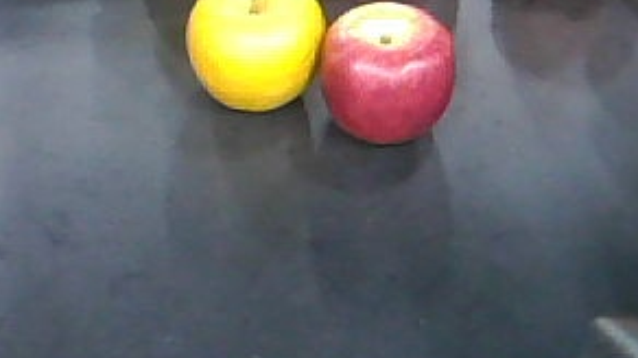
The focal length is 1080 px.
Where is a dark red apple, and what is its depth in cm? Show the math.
Pixel: (385, 53)
Edges: (387, 3), (387, 142)
Size in pixels = 142 - 3 = 139 px
True size ≈ 8.0 cm
Distance = focal length × true size / size in pixels = 1080 × 8.0 / 139 = 62.2 cm
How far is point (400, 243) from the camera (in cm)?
57.7
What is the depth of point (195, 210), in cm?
59.2
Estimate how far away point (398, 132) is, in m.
0.606
